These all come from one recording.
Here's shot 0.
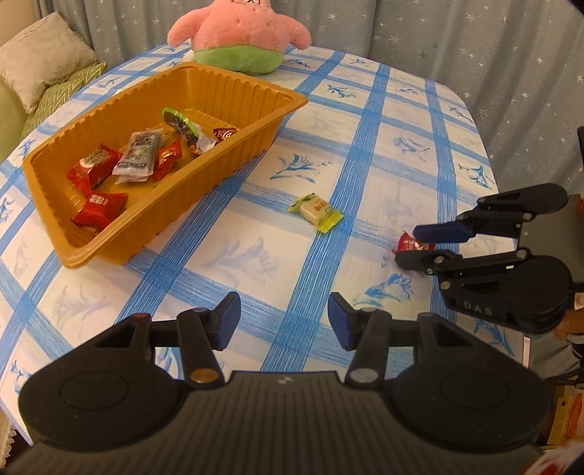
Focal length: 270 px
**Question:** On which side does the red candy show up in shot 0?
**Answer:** Left.

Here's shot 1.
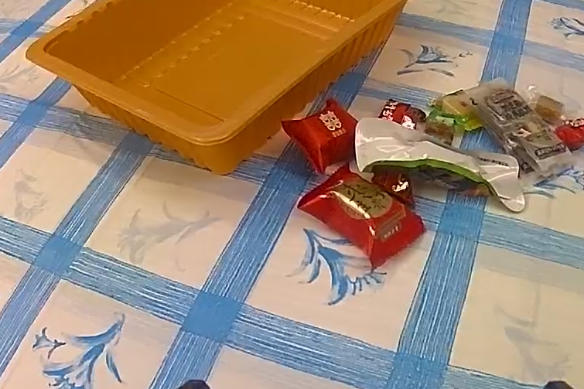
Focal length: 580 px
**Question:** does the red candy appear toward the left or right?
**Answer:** Right.

